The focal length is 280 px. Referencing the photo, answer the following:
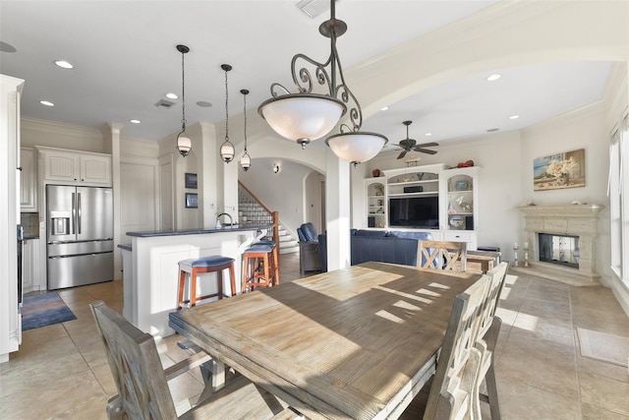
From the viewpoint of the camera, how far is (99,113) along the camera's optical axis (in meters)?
4.39

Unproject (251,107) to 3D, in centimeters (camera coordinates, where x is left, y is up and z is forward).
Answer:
(92, 149, 416)

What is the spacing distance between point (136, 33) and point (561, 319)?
5036 millimetres

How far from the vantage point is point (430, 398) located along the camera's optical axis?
85 centimetres

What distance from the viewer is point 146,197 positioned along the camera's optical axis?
19.3 ft

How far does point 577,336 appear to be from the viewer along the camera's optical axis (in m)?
2.65

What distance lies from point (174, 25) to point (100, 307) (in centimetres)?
243

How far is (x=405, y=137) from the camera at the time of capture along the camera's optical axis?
6.01 metres

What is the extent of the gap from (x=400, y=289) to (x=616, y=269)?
422 cm

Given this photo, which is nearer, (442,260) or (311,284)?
(311,284)

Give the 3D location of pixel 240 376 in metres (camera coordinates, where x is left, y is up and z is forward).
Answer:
(0.33, -0.75, 1.28)

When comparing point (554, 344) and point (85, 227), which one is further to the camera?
point (85, 227)

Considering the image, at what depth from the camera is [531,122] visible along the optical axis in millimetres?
5230

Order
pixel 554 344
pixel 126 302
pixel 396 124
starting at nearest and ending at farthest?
pixel 554 344, pixel 126 302, pixel 396 124

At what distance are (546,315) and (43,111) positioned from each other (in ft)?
24.0

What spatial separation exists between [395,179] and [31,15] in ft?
22.7

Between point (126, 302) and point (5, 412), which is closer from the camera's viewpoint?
point (5, 412)

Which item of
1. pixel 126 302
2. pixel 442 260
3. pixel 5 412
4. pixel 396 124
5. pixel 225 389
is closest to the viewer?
pixel 225 389

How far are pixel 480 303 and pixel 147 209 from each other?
633 cm

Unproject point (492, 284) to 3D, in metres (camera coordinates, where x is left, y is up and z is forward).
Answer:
(-0.72, -0.30, 1.15)

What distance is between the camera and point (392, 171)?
7371 millimetres

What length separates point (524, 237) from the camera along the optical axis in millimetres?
5703

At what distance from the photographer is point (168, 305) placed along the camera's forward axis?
289cm
